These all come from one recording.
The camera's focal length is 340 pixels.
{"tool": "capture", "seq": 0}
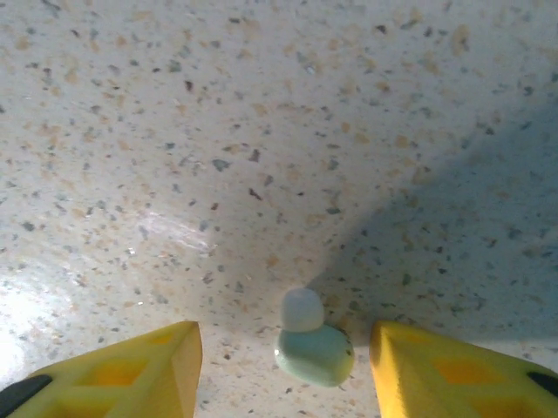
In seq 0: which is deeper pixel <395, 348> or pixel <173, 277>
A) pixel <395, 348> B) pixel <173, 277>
B)
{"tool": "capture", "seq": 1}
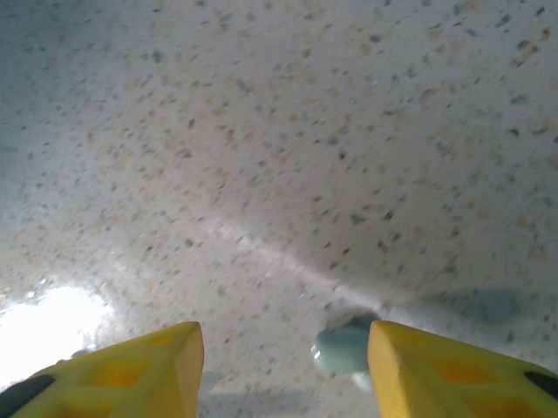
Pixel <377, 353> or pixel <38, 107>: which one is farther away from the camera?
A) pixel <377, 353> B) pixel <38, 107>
B)
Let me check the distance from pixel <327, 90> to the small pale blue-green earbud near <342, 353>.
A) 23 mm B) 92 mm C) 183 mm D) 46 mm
B)
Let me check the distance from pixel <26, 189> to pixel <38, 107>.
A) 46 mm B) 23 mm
A)
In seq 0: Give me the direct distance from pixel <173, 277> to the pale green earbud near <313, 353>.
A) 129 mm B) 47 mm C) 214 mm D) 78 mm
B)
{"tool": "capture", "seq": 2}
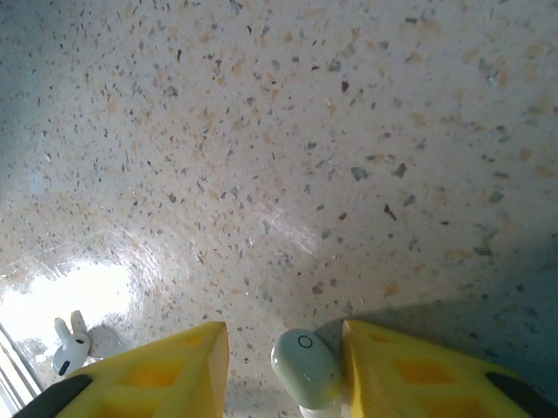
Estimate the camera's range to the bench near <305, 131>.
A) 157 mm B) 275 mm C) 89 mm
C)
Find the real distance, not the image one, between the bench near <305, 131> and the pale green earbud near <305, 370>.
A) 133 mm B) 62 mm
B)
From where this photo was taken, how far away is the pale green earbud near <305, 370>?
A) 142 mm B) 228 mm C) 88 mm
C)
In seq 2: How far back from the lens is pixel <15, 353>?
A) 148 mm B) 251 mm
B)
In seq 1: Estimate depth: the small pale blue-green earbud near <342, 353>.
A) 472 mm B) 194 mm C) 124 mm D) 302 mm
C)
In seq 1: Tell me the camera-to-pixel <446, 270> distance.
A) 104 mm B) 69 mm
A)
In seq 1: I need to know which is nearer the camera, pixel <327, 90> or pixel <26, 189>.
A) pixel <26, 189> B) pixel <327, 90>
B)
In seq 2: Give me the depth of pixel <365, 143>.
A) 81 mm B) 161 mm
A)
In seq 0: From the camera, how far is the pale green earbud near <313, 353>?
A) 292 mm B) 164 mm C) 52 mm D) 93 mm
D)
